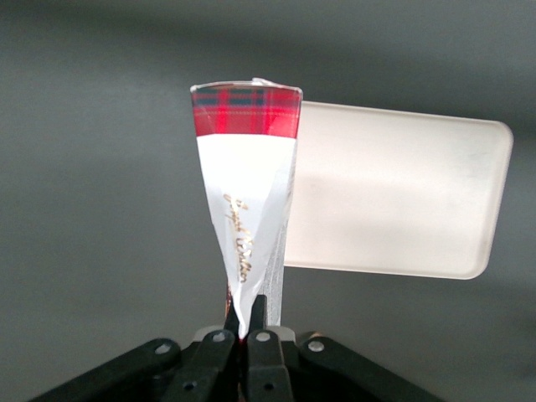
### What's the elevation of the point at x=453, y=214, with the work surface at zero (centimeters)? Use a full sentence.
Relative to the work surface, the height of the point at x=453, y=214 is 0.0 cm.

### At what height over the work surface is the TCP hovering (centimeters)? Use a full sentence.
The fingertips are 37.3 cm off the work surface.

